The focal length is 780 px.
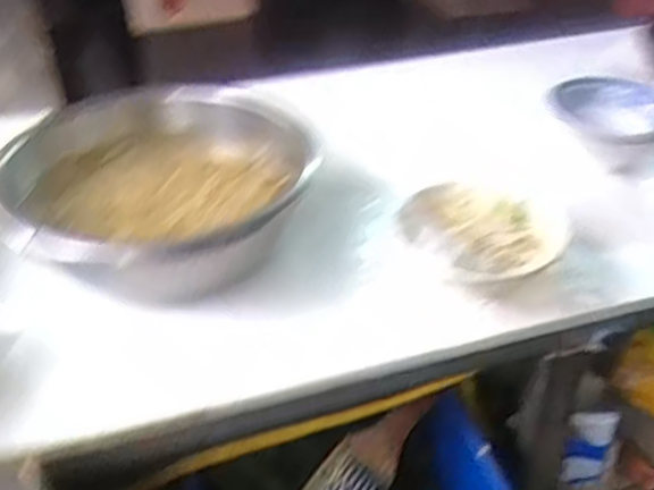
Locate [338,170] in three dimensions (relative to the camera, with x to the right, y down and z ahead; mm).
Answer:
(16, -100, 1042)

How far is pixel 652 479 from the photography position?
1.10 meters

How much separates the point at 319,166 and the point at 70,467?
49.9 centimetres

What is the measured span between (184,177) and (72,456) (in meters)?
0.40

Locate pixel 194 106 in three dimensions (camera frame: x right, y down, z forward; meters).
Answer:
(-0.170, -0.179, 1.004)

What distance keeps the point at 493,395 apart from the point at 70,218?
0.65m

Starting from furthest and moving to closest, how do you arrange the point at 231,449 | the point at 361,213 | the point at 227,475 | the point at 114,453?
the point at 361,213
the point at 227,475
the point at 231,449
the point at 114,453

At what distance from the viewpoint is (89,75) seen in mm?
2089

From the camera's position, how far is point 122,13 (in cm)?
211.0

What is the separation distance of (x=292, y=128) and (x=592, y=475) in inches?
25.53

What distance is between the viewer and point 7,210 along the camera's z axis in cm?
84.1

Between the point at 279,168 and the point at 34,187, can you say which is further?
the point at 279,168

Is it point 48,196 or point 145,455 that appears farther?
point 48,196

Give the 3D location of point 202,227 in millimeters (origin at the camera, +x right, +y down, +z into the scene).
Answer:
(-144, -20, 901)

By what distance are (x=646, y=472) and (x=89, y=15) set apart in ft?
5.61

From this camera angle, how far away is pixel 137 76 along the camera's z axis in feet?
7.22

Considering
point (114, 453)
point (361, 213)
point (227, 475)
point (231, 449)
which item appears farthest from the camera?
point (361, 213)

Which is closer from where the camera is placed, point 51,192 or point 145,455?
point 145,455

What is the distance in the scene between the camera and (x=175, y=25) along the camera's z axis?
2.16 m

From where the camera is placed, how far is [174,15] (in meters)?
2.15

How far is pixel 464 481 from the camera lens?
1.02 meters

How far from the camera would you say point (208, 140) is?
39.62 inches

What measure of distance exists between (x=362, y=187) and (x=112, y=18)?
1.33m
